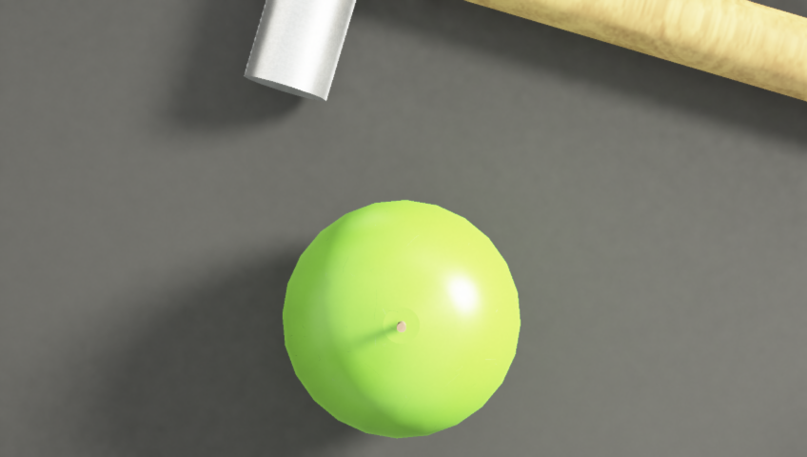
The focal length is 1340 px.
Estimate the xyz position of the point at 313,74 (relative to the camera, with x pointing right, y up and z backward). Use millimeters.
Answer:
(-28, 47, -411)

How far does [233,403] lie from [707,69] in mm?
184

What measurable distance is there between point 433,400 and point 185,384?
98 mm

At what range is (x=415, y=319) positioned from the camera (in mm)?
370

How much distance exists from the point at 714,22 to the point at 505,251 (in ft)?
0.318

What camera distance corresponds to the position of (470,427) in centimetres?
43.4

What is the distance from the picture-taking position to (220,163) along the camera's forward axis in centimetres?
43.5

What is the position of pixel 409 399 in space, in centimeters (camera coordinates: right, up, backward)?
(0.2, -4.8, -37.5)

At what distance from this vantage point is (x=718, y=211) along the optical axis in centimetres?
43.5

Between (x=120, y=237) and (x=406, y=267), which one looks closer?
(x=406, y=267)

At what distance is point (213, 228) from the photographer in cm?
43.5

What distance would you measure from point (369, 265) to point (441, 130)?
0.254 ft

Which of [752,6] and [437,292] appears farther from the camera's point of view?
[752,6]

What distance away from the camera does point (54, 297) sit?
0.434 meters

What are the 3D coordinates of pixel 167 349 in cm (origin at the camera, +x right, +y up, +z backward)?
(-7.6, -3.9, -43.4)

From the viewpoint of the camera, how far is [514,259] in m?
0.435

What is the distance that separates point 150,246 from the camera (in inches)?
17.11

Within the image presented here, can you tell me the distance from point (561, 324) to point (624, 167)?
0.180 ft

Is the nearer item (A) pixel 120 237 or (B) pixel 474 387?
(B) pixel 474 387

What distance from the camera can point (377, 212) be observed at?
38.8cm

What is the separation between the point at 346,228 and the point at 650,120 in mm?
114
